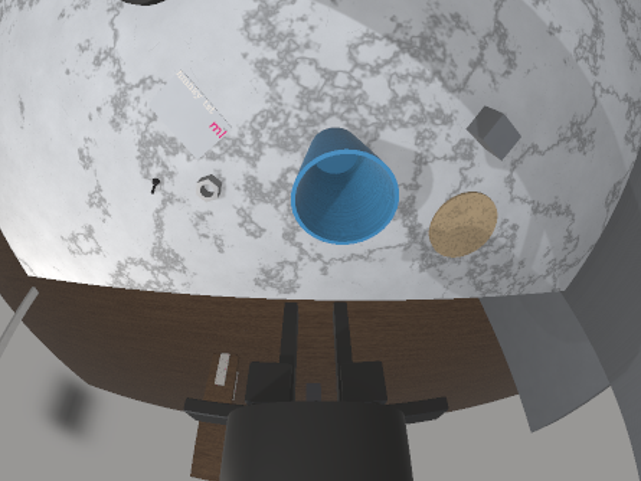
### I need to know which of the point at (x=249, y=177) and the card seen at (x=189, y=114) is farther from the camera.
the point at (x=249, y=177)

### which of the point at (x=535, y=314) and the nut seen at (x=205, y=192) does the camera see from farther away
the point at (x=535, y=314)

### Estimate depth: the cube seen at (x=494, y=131).
211 millimetres

### How far does the camera sit from the coaster seen at (x=463, y=223)?
317 millimetres

### From where this photo was taken, how far away is the cup seen at (x=343, y=190)?
252 millimetres

